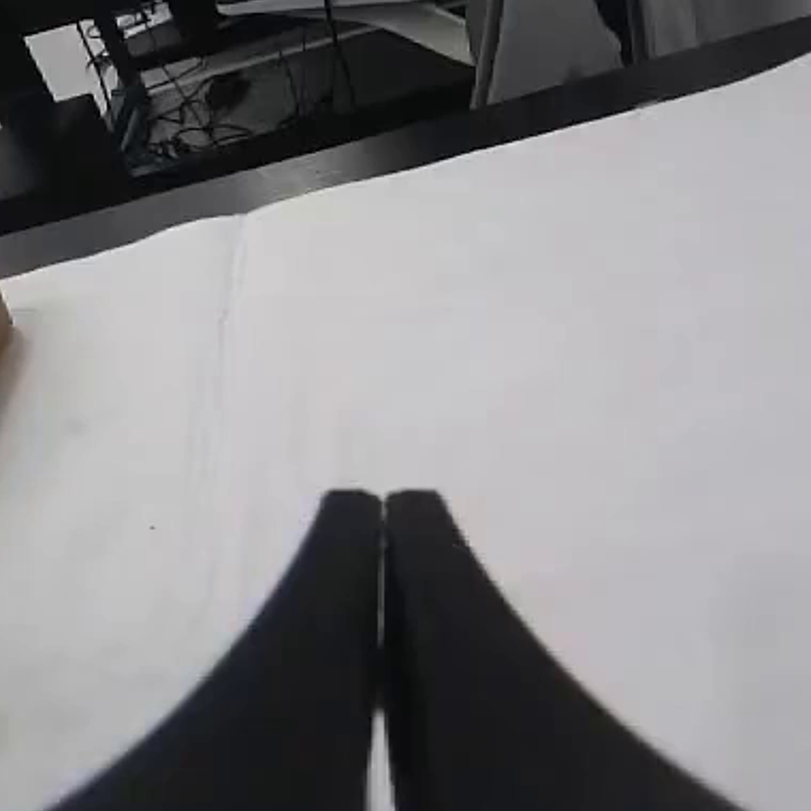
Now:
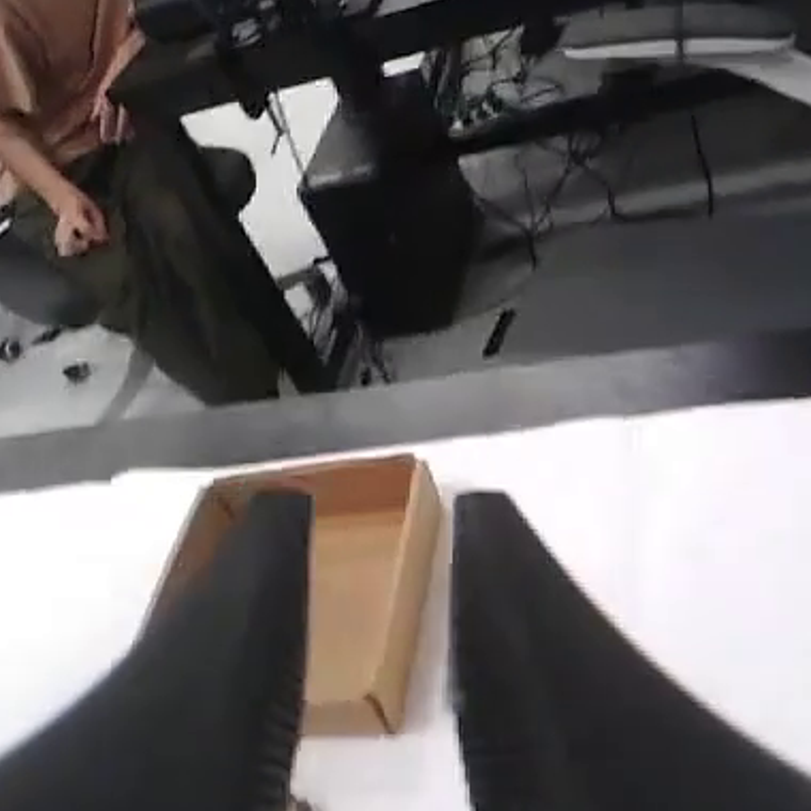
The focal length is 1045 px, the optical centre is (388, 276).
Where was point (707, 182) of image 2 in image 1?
hidden
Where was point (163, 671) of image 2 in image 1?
on the gripper
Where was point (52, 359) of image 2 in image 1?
out of view
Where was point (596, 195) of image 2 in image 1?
hidden
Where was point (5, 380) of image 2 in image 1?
out of view
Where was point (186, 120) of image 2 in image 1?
out of view
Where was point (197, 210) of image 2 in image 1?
out of view
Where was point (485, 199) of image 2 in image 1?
hidden
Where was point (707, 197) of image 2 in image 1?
hidden
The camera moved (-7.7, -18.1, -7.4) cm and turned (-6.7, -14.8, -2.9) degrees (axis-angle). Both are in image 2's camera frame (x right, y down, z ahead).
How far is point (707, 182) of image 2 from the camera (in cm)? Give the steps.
Same point in image 1: hidden, so can't triangulate
Depth by eye ~ 194.6 cm
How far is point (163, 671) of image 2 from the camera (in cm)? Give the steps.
Same point in image 1: it moves with the camera, so can't triangulate
Depth by eye ~ 7.9 cm
